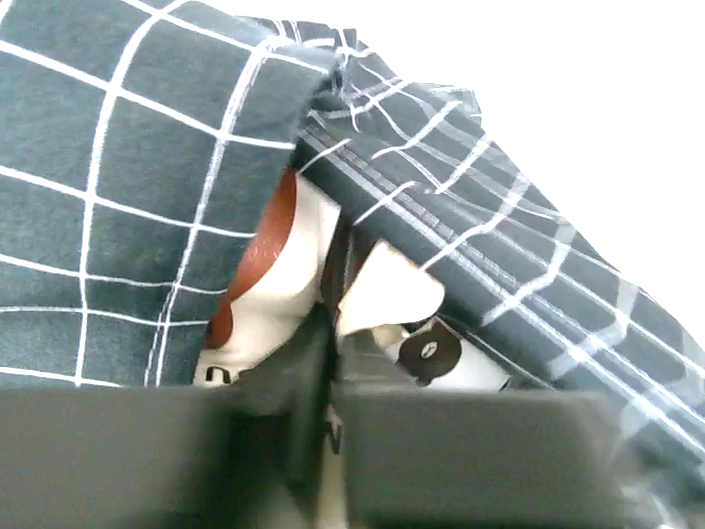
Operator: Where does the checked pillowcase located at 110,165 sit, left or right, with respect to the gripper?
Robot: Left.
